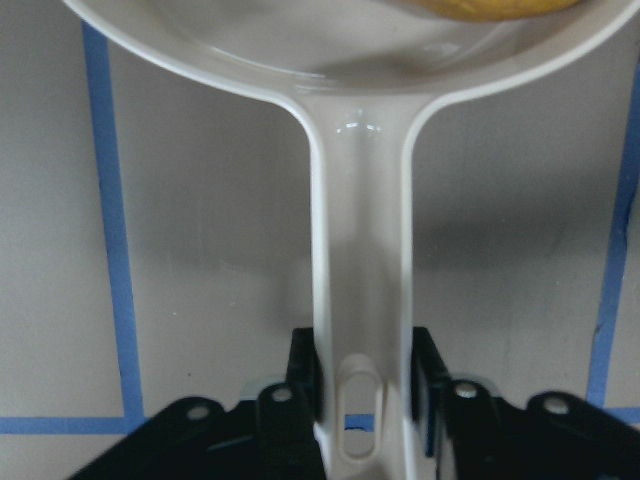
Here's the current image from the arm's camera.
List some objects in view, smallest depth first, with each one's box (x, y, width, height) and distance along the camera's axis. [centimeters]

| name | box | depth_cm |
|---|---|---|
| blue tape | [82, 23, 62, 407] | 20.7 |
| blue tape | [345, 414, 30, 18] | 22.6 |
| blue tape | [0, 417, 129, 18] | 23.6 |
| blue tape | [587, 67, 53, 340] | 23.9 |

